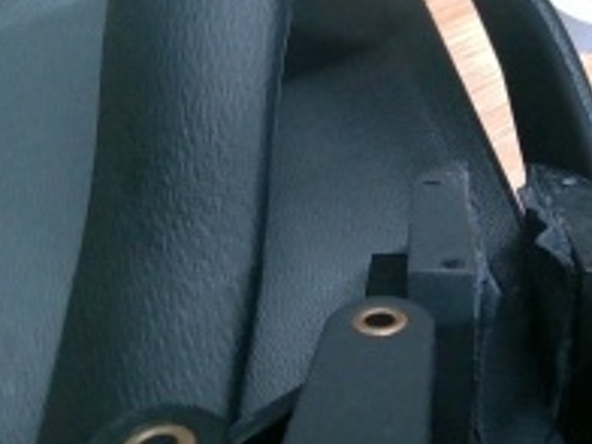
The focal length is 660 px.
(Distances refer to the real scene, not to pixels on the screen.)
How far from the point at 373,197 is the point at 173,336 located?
55 millimetres

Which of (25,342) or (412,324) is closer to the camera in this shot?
(412,324)

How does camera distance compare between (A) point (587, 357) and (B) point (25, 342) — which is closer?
(A) point (587, 357)

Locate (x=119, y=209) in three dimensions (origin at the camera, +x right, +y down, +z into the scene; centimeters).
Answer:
(-1.8, -0.1, 7.6)

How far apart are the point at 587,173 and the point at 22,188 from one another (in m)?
0.086

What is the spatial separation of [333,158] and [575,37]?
89 mm

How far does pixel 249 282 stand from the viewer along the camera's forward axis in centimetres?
7.5

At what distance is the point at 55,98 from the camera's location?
116 millimetres

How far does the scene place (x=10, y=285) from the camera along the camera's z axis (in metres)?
0.105

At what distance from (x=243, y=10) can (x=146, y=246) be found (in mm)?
29

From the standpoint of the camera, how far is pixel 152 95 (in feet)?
0.252

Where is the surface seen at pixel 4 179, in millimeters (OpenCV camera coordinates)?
(-43, -6, 110)

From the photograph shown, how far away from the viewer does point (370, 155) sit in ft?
0.393

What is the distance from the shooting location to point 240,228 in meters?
0.075

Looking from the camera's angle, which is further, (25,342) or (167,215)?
(25,342)

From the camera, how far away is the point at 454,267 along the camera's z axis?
0.075 m

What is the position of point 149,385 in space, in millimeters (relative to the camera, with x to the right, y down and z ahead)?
(-14, 17, 72)

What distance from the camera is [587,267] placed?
7.1 cm

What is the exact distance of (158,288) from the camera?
0.241 ft
